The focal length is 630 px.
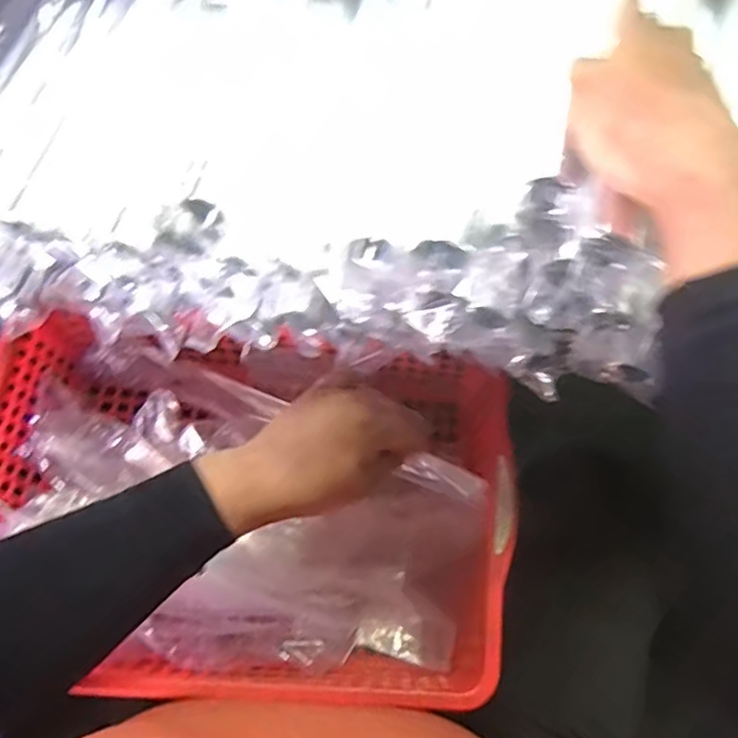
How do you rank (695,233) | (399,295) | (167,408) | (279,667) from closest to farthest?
(695,233) < (399,295) < (279,667) < (167,408)

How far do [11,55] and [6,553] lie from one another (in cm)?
35.8

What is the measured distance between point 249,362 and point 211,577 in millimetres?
185

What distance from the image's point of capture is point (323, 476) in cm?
38.9

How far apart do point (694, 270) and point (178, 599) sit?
39.6cm

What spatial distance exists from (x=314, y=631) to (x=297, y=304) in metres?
0.238

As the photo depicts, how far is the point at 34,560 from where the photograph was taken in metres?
0.374

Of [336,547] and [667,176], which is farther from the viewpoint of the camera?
[336,547]

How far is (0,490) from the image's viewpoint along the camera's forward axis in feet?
1.578

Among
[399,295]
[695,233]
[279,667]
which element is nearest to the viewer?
[695,233]

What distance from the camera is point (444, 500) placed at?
0.492m

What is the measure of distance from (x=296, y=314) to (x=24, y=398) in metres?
0.239

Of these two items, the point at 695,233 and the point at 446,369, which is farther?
the point at 446,369

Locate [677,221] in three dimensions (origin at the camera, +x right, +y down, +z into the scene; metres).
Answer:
(0.120, -0.057, 0.239)

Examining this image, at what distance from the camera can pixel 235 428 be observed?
1.620ft

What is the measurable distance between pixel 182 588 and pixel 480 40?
41.5 centimetres

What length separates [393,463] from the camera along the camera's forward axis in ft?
1.368

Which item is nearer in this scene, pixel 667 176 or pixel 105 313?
pixel 667 176

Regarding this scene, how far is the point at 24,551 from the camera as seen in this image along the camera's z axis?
37.3cm

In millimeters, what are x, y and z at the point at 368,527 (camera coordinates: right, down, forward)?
(1, 126, 494)

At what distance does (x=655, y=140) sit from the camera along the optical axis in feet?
0.793

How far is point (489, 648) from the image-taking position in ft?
1.277

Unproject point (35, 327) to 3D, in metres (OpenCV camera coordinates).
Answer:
(-0.242, -0.029, 0.493)
